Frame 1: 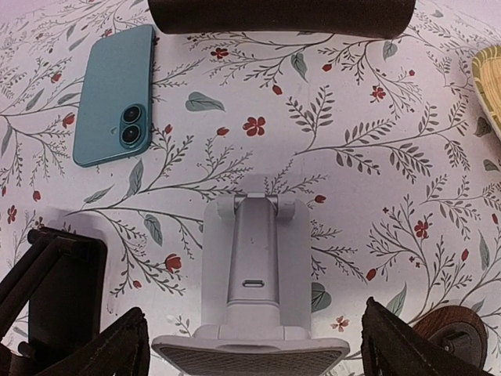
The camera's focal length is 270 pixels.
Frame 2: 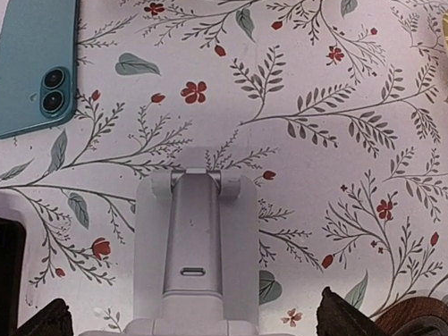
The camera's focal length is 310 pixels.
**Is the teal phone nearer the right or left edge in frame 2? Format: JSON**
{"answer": "left"}

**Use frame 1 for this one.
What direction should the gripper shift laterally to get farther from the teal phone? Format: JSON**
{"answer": "right"}

